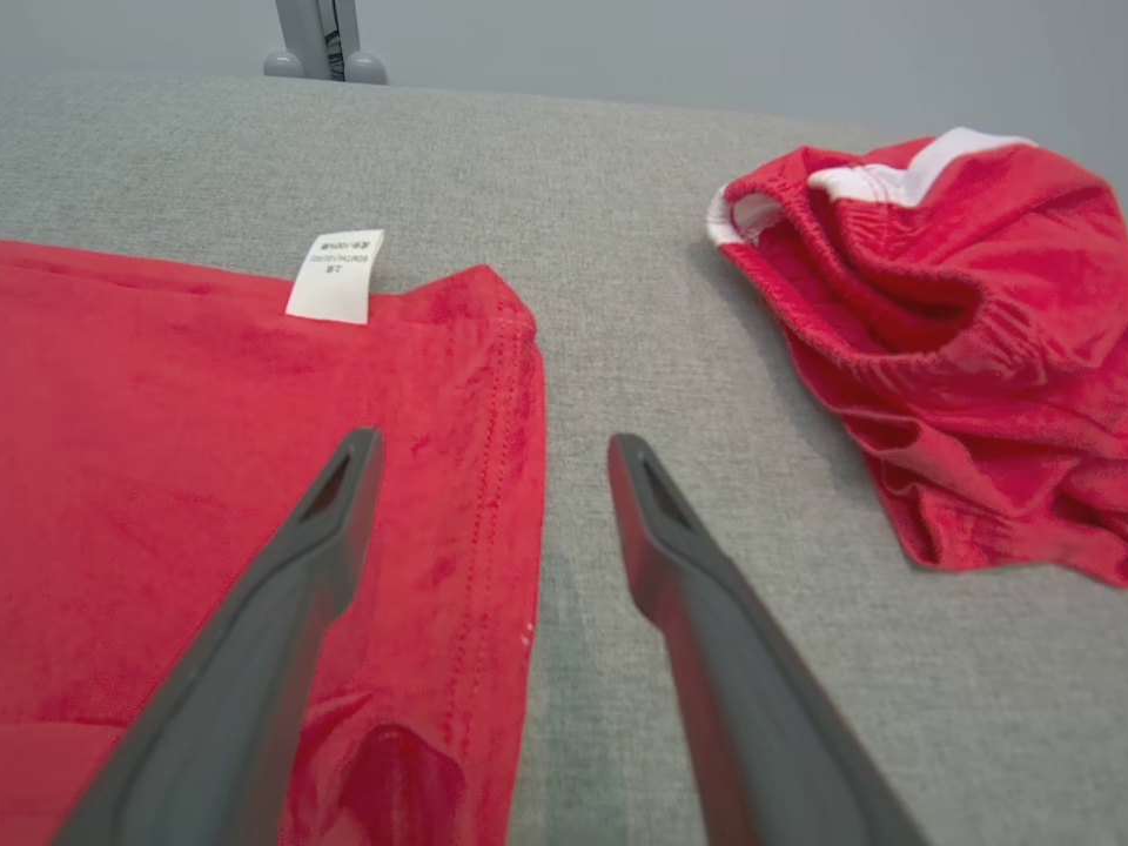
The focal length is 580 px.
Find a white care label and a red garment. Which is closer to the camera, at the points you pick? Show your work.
White care label: at (328, 297), depth ≈ 17.2 cm
Red garment: at (1022, 366), depth ≈ 12.7 cm
Comparison: 12.7 < 17.2
Closer: red garment
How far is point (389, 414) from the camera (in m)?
0.158
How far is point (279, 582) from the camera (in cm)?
7.2
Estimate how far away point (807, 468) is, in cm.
16.4
